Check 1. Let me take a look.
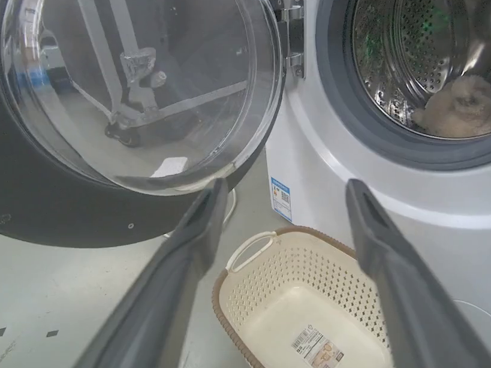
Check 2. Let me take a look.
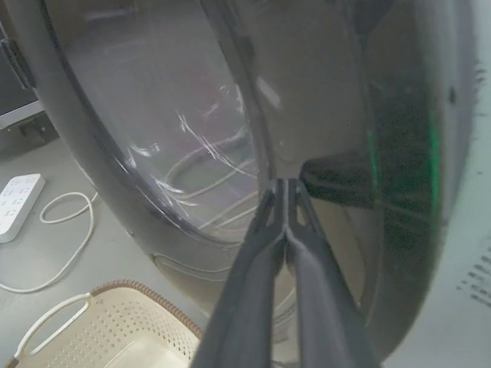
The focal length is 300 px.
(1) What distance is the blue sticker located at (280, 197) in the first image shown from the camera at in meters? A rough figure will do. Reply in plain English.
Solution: It's 0.74 m away.
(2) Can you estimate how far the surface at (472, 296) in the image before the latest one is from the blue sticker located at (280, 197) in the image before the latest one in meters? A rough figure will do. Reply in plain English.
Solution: My estimate is 0.44 m.
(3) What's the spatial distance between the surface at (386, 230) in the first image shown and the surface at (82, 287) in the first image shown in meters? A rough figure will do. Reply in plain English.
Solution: Straight line: 0.80 m.
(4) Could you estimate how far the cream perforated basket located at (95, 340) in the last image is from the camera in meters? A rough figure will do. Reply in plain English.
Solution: 0.53 m.
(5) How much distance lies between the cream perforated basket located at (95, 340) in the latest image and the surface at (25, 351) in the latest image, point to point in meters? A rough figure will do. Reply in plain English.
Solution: Close to 0.11 m.
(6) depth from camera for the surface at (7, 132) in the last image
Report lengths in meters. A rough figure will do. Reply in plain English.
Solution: It's roughly 1.23 m from the lens.
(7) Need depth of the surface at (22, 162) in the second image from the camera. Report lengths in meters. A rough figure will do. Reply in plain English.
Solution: It's roughly 1.07 m from the lens.
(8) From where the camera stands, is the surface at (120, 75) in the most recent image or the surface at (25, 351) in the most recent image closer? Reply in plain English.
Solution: The surface at (120, 75) in the most recent image, it seems.
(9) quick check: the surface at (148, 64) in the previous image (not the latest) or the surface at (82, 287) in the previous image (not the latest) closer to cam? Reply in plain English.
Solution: The closer one is the surface at (148, 64) in the previous image (not the latest).
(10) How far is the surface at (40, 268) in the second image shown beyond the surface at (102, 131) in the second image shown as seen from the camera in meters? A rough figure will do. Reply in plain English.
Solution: Close to 0.35 m.
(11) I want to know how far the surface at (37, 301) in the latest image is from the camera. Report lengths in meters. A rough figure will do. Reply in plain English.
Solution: About 0.67 m.
